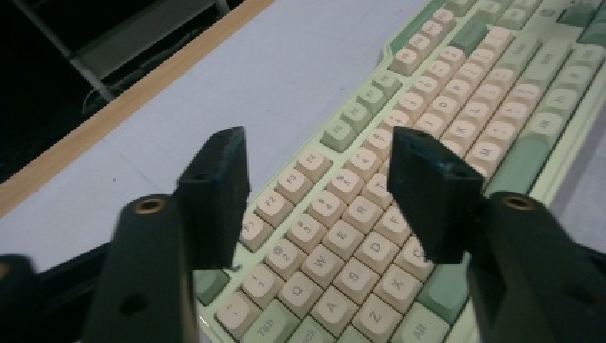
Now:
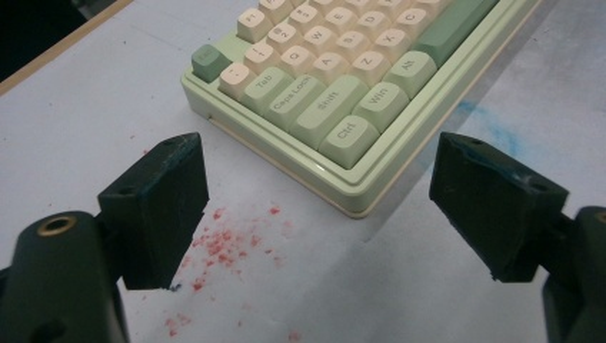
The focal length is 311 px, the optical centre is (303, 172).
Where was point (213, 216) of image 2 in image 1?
out of view
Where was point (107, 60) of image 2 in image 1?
[95, 203]
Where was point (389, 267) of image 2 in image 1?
out of view
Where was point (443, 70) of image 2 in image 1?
[456, 333]
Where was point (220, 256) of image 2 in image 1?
out of view
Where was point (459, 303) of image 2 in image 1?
out of view
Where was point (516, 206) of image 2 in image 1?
on the gripper
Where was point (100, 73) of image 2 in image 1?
[87, 221]
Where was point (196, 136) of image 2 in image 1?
on the gripper
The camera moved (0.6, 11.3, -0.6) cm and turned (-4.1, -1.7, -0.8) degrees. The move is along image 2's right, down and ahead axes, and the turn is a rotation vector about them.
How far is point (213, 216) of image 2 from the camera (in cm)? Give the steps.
Same point in image 1: out of view, so can't triangulate
Depth: about 16.5 cm
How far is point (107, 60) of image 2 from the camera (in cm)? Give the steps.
Same point in image 1: (95, 203)
Lens distortion: small
Without the rotation = (95, 203) rotated by (4.1, 1.7, 0.8) degrees = (109, 177)
Shift in y = 177 - 60 = 117 px
Pixels from centre = 177 - 172 = 5 px
Depth = (focal length * move down - pixels from centre * move ahead) / shift = (311 * 11.3 - 5 * (-0.6)) / 117 = (3514.3 - (-3)) / 117 = 3517.3 / 117 = 30.1 cm
